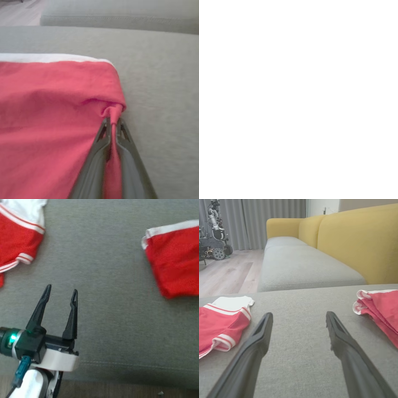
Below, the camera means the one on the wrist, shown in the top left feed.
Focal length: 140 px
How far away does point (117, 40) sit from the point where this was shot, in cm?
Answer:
~24.9 centimeters
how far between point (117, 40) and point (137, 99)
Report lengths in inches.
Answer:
~5.4 inches
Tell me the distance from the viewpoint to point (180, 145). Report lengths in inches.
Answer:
~4.8 inches
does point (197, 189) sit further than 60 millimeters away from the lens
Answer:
yep
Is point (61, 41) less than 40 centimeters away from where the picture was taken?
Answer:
yep
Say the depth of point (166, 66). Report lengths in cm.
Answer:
~19.2 centimeters
